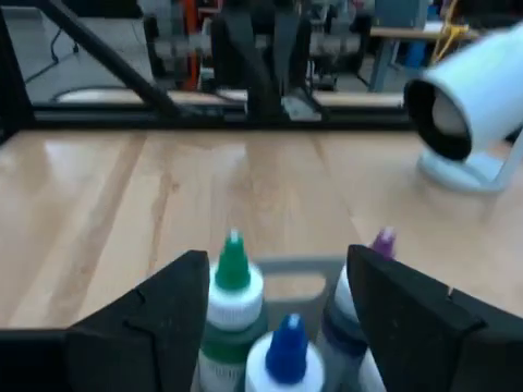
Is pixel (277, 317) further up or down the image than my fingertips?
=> down
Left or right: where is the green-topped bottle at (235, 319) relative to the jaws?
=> left
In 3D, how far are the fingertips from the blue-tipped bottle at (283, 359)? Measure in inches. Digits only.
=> 1.4
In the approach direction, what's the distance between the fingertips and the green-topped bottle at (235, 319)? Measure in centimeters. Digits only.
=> 2.3
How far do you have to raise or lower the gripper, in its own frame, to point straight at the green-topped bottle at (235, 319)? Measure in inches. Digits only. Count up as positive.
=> -1.6
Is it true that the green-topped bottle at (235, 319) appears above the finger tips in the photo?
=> no
